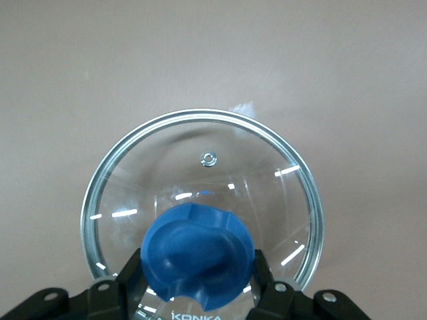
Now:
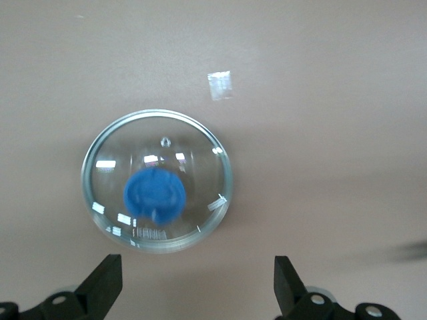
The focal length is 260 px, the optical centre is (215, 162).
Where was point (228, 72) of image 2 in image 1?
[251, 103]
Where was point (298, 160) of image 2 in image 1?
[353, 192]
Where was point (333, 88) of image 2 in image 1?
[381, 99]
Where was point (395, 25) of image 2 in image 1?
out of view
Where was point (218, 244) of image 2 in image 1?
hidden
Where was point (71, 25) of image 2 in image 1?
[79, 86]
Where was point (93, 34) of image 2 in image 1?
[101, 90]
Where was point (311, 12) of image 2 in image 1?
[336, 20]
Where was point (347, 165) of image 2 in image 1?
[419, 189]
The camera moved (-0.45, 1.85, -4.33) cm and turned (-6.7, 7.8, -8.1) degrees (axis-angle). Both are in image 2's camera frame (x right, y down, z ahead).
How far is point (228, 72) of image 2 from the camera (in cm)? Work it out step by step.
Same point in image 1: (251, 103)
Lens distortion: small
Without the rotation = (251, 103) rotated by (6.7, -7.8, 8.1) degrees = (226, 74)
Shift in x = 226 − 228 = -2 px, too small to triangulate
Depth ≈ 29.5 cm
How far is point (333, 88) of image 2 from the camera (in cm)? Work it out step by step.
Same point in image 1: (381, 99)
Lens distortion: small
Without the rotation = (381, 99) rotated by (6.7, -7.8, 8.1) degrees = (348, 93)
Shift in x = 348 − 333 = 15 px
Pixels from centre = 348 − 215 = 133 px
Depth = (focal length × move right − pixels from centre × move ahead) ÷ shift = (260 × (-0.45) − 133 × (-4.33)) ÷ 15 = (-117 − (-575.89)) ÷ 15 = 458.89 ÷ 15 = 30.6 cm
